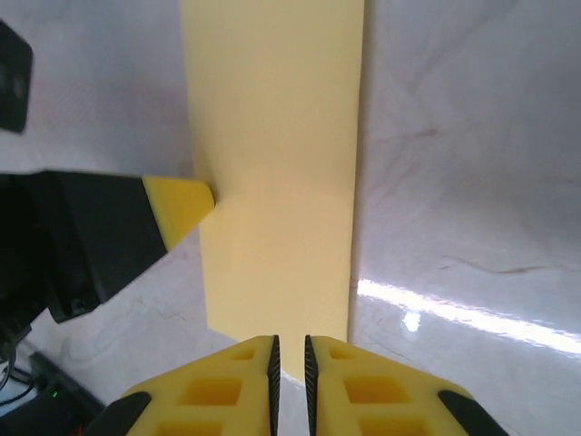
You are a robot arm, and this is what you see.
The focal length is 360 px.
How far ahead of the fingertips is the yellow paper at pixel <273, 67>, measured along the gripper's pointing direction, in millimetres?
98
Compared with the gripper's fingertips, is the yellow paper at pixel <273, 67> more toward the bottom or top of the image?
top
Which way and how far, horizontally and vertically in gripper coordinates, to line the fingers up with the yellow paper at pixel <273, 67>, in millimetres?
7 left, 63 up
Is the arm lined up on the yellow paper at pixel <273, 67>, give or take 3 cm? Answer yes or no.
no
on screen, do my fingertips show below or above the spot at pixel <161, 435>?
above
